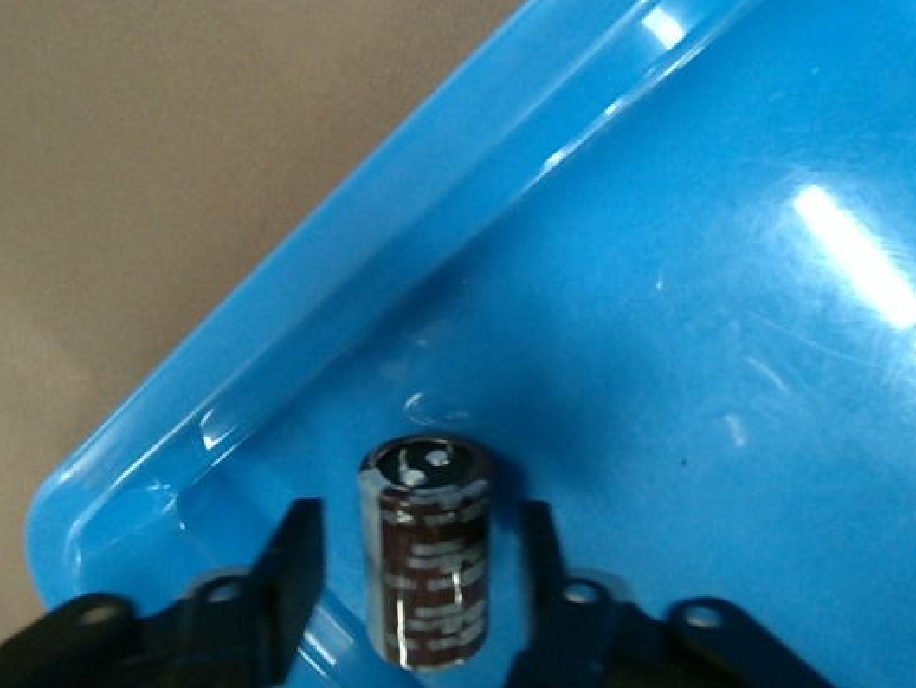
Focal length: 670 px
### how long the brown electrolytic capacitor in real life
54 mm

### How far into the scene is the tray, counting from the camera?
135 mm

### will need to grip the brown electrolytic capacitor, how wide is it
28 mm

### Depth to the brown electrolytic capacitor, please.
146 mm

